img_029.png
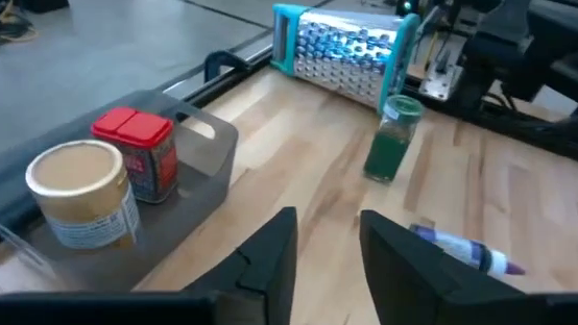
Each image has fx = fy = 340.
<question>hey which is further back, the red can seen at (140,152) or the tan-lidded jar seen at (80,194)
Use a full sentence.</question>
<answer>In this photo, of the red can seen at (140,152) and the tan-lidded jar seen at (80,194), the more distant one is the red can.</answer>
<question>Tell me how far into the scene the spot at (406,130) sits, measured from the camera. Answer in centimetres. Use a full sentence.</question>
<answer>Relative to the camera, the spot at (406,130) sits at a depth of 38.3 cm.</answer>
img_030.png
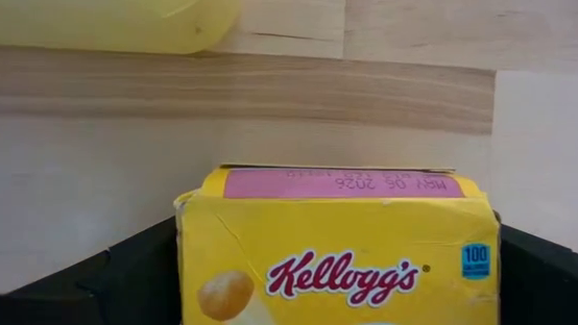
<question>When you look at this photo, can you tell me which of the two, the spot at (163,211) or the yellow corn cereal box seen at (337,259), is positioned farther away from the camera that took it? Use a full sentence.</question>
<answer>Of the pair the spot at (163,211) and the yellow corn cereal box seen at (337,259), the one farther out is the spot at (163,211).</answer>
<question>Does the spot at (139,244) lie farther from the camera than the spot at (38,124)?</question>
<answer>No.</answer>
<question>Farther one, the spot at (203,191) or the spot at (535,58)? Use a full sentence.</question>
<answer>Of the spot at (203,191) and the spot at (535,58), the one farther from the camera is the spot at (535,58).</answer>
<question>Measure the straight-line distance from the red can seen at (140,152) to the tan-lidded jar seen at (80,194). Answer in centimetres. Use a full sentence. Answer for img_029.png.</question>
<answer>The straight-line distance between the red can seen at (140,152) and the tan-lidded jar seen at (80,194) is 10.3 cm.</answer>
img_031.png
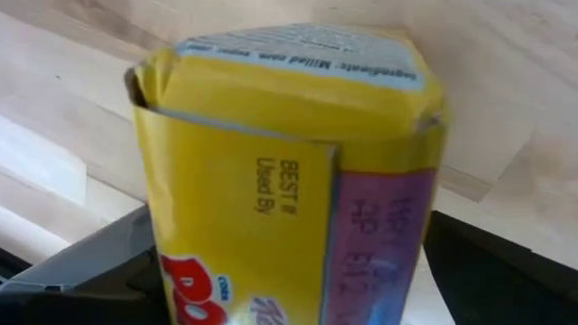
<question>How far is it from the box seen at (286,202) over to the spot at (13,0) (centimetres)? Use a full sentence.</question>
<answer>The distance from the box seen at (286,202) to the spot at (13,0) is 23.3 cm.</answer>
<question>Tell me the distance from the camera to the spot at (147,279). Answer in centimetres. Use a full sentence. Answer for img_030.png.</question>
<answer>By my estimate, the spot at (147,279) is 7.5 cm from the camera.</answer>
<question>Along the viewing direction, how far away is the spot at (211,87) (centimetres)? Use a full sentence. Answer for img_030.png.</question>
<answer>Measured from the camera, the spot at (211,87) is 11.3 cm away.</answer>
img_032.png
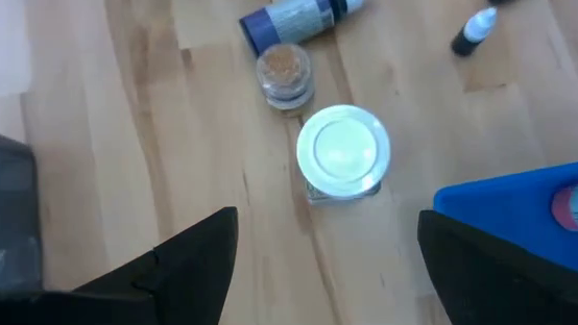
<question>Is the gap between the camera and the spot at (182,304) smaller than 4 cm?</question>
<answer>No.</answer>
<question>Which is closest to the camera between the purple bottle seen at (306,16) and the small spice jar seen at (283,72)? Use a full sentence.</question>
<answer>The nearer to the camera, of the purple bottle seen at (306,16) and the small spice jar seen at (283,72), is the small spice jar.</answer>
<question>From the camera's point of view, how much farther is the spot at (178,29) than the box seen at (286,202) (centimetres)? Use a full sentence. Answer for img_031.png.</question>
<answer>The spot at (178,29) sits deeper in the scene than the box seen at (286,202), by 11.9 cm.</answer>
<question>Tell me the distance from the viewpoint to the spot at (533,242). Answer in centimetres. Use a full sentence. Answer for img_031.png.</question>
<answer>The spot at (533,242) sits 15.7 cm from the camera.</answer>
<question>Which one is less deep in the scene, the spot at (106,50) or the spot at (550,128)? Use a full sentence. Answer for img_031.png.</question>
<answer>Looking at the spot at (106,50) and the spot at (550,128), the camera sits closer to the spot at (550,128).</answer>
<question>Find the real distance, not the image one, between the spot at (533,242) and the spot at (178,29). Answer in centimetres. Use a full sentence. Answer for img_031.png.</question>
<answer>A straight line from the spot at (533,242) to the spot at (178,29) would be 20.3 cm long.</answer>
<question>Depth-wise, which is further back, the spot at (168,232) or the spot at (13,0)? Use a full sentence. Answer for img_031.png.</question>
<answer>Given the spot at (168,232) and the spot at (13,0), the farther one from the lens is the spot at (13,0).</answer>
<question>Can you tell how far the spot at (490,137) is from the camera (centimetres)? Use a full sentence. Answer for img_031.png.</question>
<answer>The z-distance from the camera to the spot at (490,137) is 14.5 cm.</answer>
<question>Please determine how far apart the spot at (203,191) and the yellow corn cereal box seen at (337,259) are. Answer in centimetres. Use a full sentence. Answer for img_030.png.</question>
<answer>Measured point to point, the spot at (203,191) and the yellow corn cereal box seen at (337,259) are 3.4 cm apart.</answer>
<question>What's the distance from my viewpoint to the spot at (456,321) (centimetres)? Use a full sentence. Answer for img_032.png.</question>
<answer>The camera is separated from the spot at (456,321) by 8.5 cm.</answer>
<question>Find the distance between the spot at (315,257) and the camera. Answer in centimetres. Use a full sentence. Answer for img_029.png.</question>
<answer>The distance between the camera and the spot at (315,257) comes out to 34.1 cm.</answer>
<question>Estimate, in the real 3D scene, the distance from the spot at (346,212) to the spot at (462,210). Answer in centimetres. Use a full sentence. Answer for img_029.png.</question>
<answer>The spot at (346,212) and the spot at (462,210) sit about 15.4 cm from each other.</answer>
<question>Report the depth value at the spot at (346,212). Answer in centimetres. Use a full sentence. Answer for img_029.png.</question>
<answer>The spot at (346,212) lies at roughly 39.2 cm from the camera.</answer>
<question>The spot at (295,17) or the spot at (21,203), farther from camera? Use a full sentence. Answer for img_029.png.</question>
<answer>Of the spot at (295,17) and the spot at (21,203), the camera is farther from the spot at (295,17).</answer>
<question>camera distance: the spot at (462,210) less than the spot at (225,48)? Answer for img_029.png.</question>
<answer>Yes.</answer>
